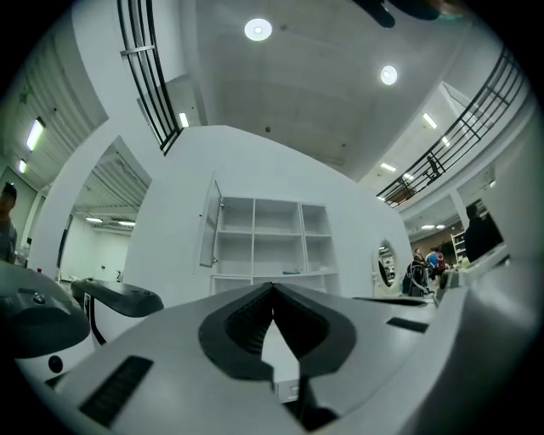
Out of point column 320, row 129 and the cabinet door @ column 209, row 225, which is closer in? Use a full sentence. Looking at point column 320, row 129 and the cabinet door @ column 209, row 225, the camera sits closer to the cabinet door @ column 209, row 225.
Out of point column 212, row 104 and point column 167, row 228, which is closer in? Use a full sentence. Looking at point column 212, row 104 and point column 167, row 228, the camera sits closer to point column 167, row 228.
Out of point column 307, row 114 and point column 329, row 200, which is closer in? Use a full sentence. Looking at point column 307, row 114 and point column 329, row 200, the camera sits closer to point column 329, row 200.
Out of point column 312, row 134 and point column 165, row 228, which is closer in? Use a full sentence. Looking at point column 312, row 134 and point column 165, row 228, the camera sits closer to point column 165, row 228.
